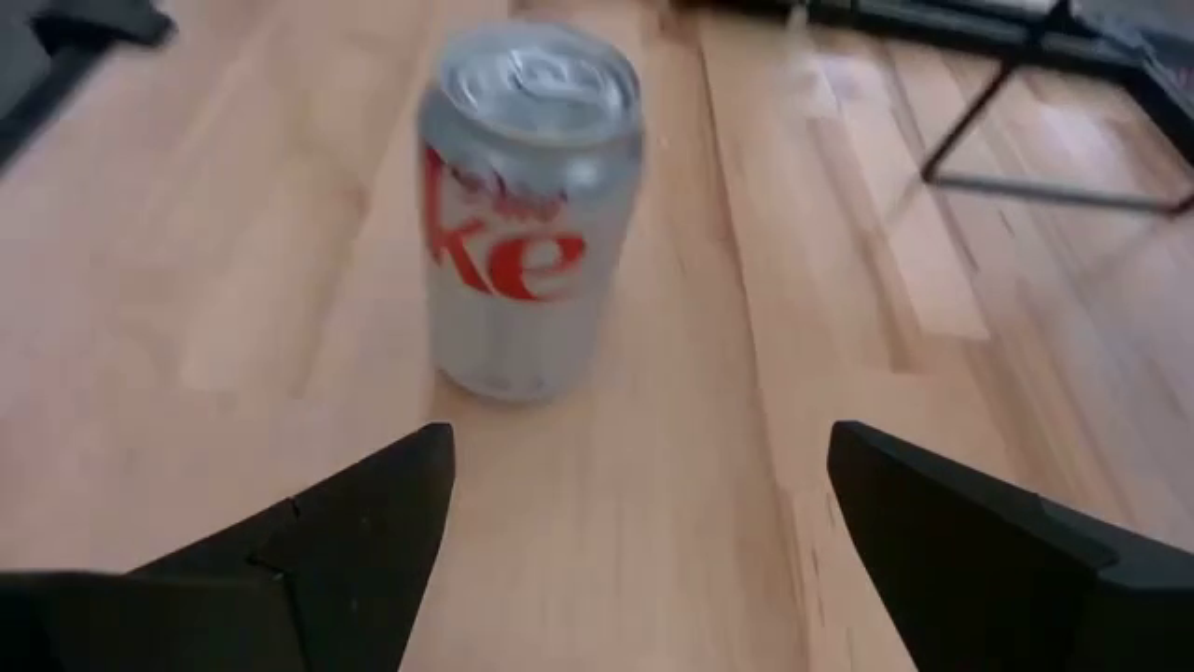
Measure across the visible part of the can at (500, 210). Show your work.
Actual span ≈ 6.1 cm
Endpoints: (420, 210), (633, 210)
Span in pixels = 633 - 420 = 213 px
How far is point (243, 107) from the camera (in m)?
0.306
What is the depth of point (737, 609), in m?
0.209
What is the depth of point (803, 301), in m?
0.300
